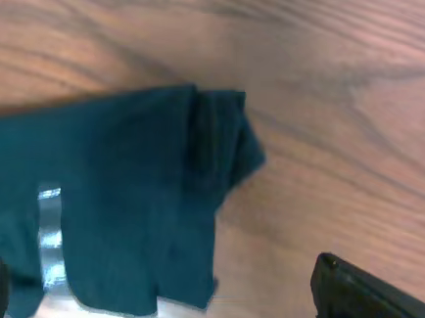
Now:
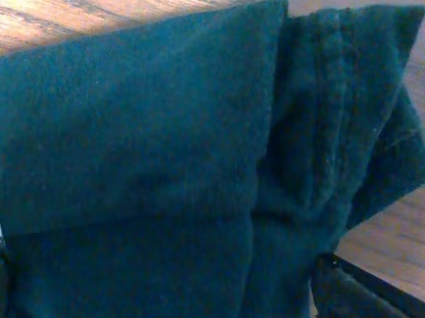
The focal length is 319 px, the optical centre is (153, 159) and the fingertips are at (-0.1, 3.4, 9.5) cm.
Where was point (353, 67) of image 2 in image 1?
[220, 117]
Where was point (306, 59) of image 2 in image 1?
[202, 113]
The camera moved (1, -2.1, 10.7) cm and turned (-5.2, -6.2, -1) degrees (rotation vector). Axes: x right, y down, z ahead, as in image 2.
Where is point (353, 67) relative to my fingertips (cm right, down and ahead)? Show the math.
In image 1: (220, 117)
Lens distortion: small
Corrected for the turn = (220, 117) rotated by (5.2, 6.2, 1) degrees = (260, 87)
Shift in x = 260 − 353 = -93 px
Pixels from centre = 260 − 153 = 107 px
Depth = (focal length × move right − pixels from centre × move ahead) ÷ shift = (319 × 1 − 107 × 10.7) ÷ (-93) = (319 − 1144.9) ÷ (-93) = -825.9 ÷ (-93) = 8.9 cm
Right of the camera = (x − centre x) × depth ÷ focal length = (353 − 153) × 8.9 ÷ 319 = 5.6 cm
Down from the camera = (y − centre y) × depth ÷ focal length = (67 − 159) × 8.9 ÷ 319 = -2.6 cm
Offset = (right, down, depth) − fingertips = (5.6, -2.6, 8.9) − (-0.1, 3.4, 9.5) = (5.7, -6.0, -0.6) cm
Between the fingers? no
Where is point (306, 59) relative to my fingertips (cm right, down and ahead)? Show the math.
In image 1: (202, 113)
Lens distortion: small
Corrected for the turn = (202, 113) rotated by (5.2, 6.2, 1) degrees = (240, 83)
Shift in x = 240 − 306 = -66 px
Pixels from centre = 240 − 153 = 87 px
Depth = (focal length × move right − pixels from centre × move ahead) ÷ shift = (319 × 1 − 87 × 10.7) ÷ (-66) = (319 − 930.9) ÷ (-66) = -611.9 ÷ (-66) = 9.3 cm
Right of the camera = (x − centre x) × depth ÷ focal length = (306 − 153) × 9.3 ÷ 319 = 4.5 cm
Down from the camera = (y − centre y) × depth ÷ focal length = (59 − 159) × 9.3 ÷ 319 = -2.9 cm
Offset = (right, down, depth) − fingertips = (4.5, -2.9, 9.3) − (-0.1, 3.4, 9.5) = (4.6, -6.3, -0.2) cm
Between the fingers? no
